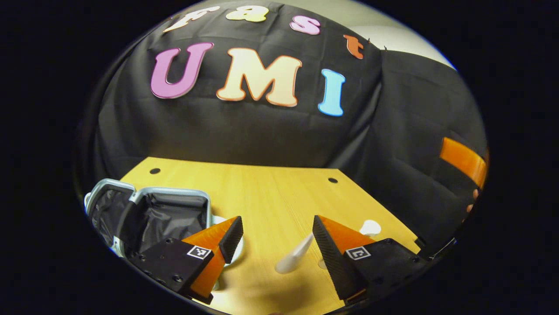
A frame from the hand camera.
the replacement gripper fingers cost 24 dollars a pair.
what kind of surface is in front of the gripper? a light wooden tabletop
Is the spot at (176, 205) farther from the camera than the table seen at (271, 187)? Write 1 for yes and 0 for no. 0
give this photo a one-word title workspace
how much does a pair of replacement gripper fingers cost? a pair costs 24 dollars.
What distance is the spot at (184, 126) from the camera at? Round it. 0.48 m
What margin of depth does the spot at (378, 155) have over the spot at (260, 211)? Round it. 0.30 m
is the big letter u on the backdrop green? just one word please purple
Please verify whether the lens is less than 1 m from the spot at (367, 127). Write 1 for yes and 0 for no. 1
